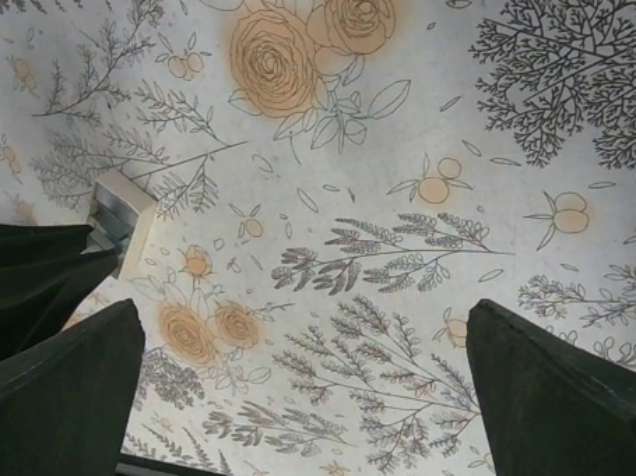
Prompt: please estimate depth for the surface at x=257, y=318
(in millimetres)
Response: 303 millimetres.

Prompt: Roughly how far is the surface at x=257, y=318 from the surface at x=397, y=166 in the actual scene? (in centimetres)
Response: Around 11.9 centimetres, point to point.

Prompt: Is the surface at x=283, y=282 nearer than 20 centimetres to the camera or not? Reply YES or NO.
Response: NO

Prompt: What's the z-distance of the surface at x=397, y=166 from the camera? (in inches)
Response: 8.9 inches.

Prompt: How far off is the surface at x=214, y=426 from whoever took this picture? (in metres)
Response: The camera is 0.368 metres from the surface at x=214, y=426.

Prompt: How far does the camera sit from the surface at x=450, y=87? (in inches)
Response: About 7.9 inches.

